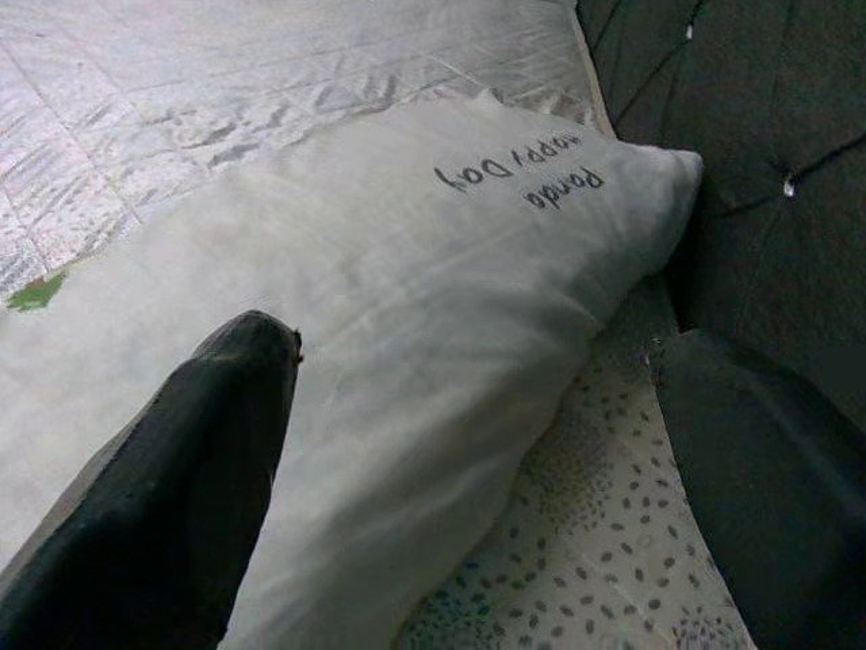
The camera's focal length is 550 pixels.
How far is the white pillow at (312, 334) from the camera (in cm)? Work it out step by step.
Actual span ≈ 27.0 cm
Endpoints: (148, 225), (514, 469)
Span in pixels = sqrt((514 - 148)^2 + (469 - 225)^2) = 440 px
Depth = focal length * actual span / span in pixels = 550 * 27.0 / 440 = 33.8 cm
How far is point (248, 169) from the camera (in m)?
0.39
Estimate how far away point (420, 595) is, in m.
0.29
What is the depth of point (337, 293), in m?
0.29
